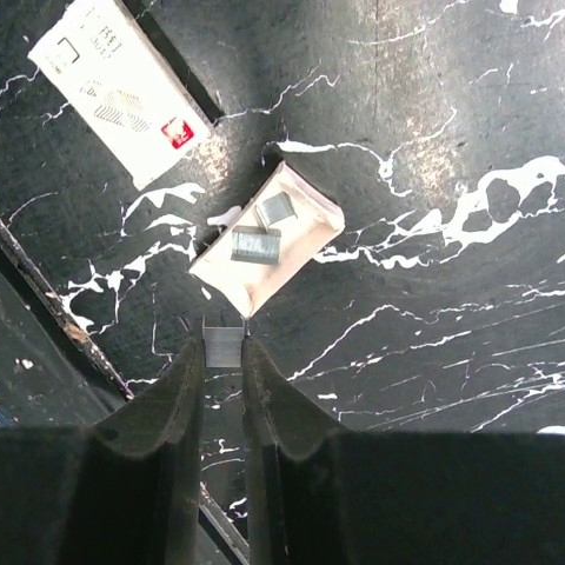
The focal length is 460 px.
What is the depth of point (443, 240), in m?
0.174
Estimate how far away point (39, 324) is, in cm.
22.2
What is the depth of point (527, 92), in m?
0.146
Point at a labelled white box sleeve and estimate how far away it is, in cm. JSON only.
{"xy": [95, 53], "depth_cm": 13.8}
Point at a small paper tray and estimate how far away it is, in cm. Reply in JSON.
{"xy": [247, 285], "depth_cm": 17.9}
